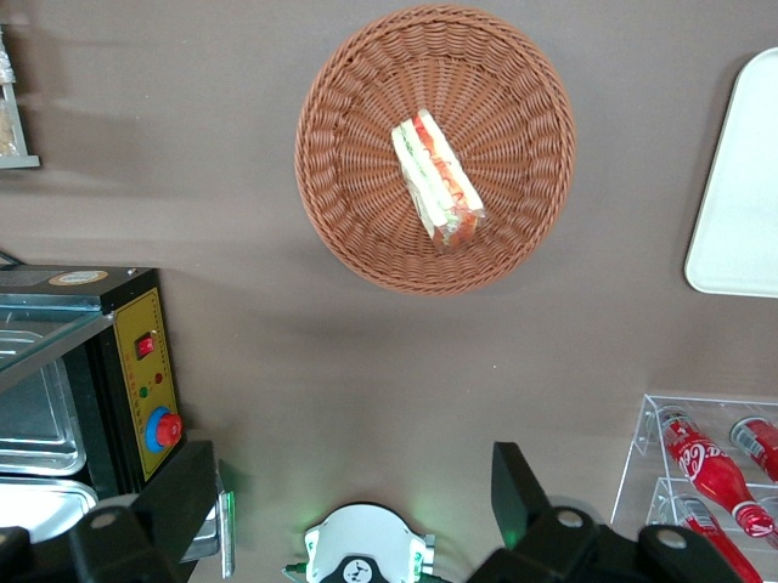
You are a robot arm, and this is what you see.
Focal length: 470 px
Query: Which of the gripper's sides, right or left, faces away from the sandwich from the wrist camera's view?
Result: left
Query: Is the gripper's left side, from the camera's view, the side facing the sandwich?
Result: no
